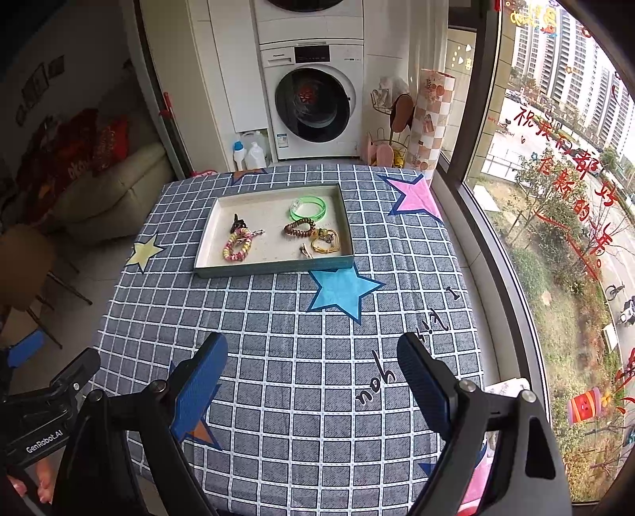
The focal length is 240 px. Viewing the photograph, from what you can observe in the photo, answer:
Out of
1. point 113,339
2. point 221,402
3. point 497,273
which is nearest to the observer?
point 221,402

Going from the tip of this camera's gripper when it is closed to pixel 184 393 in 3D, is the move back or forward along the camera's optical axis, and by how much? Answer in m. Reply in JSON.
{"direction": "back", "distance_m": 0.058}

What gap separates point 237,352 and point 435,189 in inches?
59.78

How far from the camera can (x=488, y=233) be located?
93.5cm

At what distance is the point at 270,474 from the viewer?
0.819 feet

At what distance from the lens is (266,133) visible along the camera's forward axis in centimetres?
147.2

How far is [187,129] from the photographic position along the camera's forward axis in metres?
1.039

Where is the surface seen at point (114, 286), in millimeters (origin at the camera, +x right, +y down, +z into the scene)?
(-464, 36, 441)

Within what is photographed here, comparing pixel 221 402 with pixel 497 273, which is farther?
pixel 497 273

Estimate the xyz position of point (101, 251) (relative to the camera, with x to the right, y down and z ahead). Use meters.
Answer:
(-1.544, -0.147, 1.299)

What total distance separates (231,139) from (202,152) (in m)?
0.279

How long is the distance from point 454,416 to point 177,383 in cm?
9.9

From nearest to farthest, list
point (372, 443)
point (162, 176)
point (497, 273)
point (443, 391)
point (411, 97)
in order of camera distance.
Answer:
1. point (443, 391)
2. point (372, 443)
3. point (497, 273)
4. point (411, 97)
5. point (162, 176)

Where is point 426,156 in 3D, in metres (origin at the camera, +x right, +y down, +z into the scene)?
(0.582, -0.573, 1.032)

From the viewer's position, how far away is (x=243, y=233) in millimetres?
474

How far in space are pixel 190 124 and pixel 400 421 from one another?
1.465 metres

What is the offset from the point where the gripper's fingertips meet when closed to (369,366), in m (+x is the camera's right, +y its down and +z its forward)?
(0.085, 0.103, 0.204)

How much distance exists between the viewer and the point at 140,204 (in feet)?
3.546

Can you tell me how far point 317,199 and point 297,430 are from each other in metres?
0.445

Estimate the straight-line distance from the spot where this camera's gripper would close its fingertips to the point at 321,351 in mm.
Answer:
238

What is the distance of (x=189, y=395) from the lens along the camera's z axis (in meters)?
0.073

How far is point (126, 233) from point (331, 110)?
55.07 inches

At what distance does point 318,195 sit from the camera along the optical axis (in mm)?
543

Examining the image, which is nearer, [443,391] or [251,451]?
[443,391]

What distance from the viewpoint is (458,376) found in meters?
0.304

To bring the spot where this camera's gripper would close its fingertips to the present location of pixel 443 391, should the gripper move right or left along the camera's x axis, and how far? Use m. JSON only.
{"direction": "right", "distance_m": 0.046}

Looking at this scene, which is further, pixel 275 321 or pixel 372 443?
pixel 275 321
